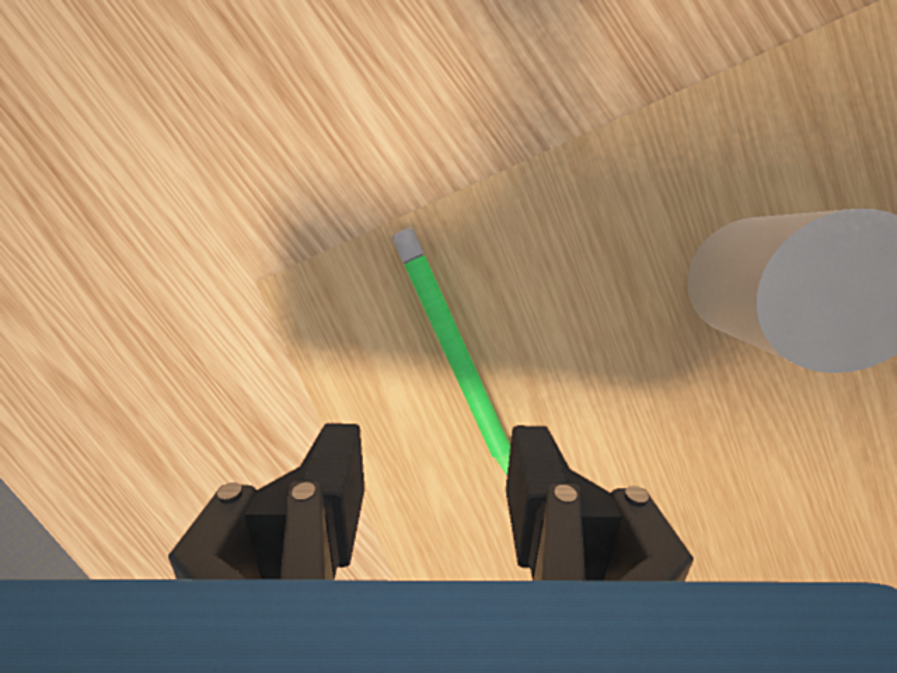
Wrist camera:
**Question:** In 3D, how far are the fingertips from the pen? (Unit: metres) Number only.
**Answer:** 0.064

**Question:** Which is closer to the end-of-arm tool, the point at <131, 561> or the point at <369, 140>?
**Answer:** point at <369, 140>

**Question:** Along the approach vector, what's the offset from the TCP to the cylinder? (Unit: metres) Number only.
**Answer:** 0.018

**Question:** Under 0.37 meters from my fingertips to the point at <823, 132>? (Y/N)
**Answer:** Y

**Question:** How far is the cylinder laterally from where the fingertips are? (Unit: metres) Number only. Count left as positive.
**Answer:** -0.097

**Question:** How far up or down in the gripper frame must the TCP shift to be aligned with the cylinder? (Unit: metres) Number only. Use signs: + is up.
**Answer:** +0.042

